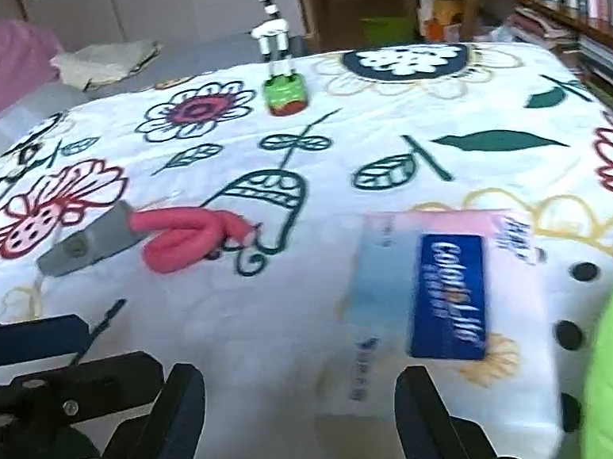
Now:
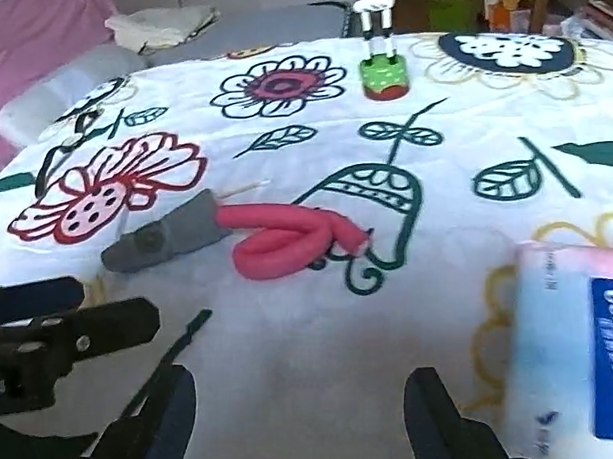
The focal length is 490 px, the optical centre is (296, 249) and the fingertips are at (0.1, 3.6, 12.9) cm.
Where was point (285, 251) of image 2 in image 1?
[185, 246]
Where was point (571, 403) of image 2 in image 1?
[391, 331]
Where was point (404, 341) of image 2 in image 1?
[282, 309]
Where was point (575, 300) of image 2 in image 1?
[405, 252]
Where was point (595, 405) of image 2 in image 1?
[413, 332]
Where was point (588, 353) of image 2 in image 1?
[411, 292]
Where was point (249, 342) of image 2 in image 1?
[155, 321]
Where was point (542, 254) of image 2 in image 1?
[382, 220]
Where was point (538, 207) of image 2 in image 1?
[410, 192]
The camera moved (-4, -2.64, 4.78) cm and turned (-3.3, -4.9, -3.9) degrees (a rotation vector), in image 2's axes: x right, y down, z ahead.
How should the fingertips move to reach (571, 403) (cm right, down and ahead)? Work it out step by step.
Match in image 1: (391, 331)
Lens distortion: too large to triangulate
Estimated depth ≈ 13.8 cm
Right of the camera ≈ 9.1 cm
Down from the camera ≈ 5.1 cm
Offset = (right, down, depth) - fingertips = (9.1, 5.1, 13.8) - (0.1, 3.6, 12.9) = (9.0, 1.5, 0.9) cm
Would the fingertips close on that exact spot? no
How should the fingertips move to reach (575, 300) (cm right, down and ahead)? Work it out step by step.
Match in image 1: (405, 252)
Lens distortion: too large to triangulate
Estimated depth ≈ 16.8 cm
Right of the camera ≈ 10.9 cm
Down from the camera ≈ 2.0 cm
Offset = (right, down, depth) - fingertips = (10.9, 2.0, 16.8) - (0.1, 3.6, 12.9) = (10.8, -1.6, 3.9) cm
Would the fingertips close on that exact spot? no
